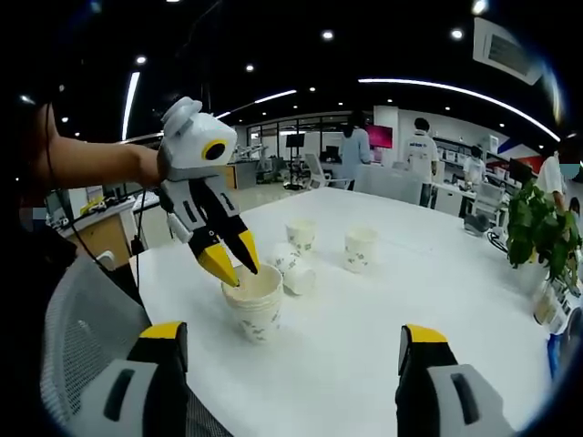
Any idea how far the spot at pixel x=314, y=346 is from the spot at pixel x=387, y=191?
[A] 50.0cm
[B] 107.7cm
B
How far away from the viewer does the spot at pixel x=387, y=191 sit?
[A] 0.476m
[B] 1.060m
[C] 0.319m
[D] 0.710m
B
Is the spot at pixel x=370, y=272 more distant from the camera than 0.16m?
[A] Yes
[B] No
A
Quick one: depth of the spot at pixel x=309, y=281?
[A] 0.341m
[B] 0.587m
A
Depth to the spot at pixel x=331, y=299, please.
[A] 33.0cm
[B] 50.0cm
A
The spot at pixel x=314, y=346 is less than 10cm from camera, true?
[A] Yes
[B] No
B
